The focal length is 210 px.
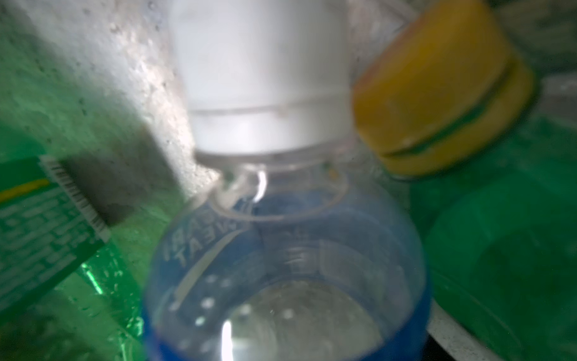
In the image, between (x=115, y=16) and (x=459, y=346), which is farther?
(x=459, y=346)

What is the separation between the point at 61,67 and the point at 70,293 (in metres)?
0.097

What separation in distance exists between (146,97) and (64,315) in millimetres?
118

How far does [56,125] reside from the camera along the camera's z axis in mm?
80

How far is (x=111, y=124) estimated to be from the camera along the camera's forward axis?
7.9cm

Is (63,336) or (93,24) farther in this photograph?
(63,336)

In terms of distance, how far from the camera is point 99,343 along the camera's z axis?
4.74 inches

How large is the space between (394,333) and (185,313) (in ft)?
0.213

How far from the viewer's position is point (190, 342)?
6.5cm

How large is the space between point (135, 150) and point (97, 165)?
1.7 cm

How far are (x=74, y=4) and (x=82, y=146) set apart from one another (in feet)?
0.140

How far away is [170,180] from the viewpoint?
8.6 centimetres

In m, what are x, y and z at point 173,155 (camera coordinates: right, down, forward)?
(-0.043, -0.009, 0.082)

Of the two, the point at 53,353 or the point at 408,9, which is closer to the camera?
the point at 408,9

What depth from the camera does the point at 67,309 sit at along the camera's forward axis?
0.366 ft

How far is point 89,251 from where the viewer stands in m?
0.066

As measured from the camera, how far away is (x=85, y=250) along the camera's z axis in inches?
2.58

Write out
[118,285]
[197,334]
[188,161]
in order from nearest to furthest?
[197,334] → [188,161] → [118,285]

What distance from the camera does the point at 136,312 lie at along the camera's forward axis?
11.2 centimetres

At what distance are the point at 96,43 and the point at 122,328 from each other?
124mm

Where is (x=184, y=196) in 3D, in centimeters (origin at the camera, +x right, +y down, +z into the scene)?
(-4.2, 0.6, 8.9)

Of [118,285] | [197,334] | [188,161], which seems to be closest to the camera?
[197,334]

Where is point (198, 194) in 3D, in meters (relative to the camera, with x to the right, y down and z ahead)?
(-0.036, 0.005, 0.088)
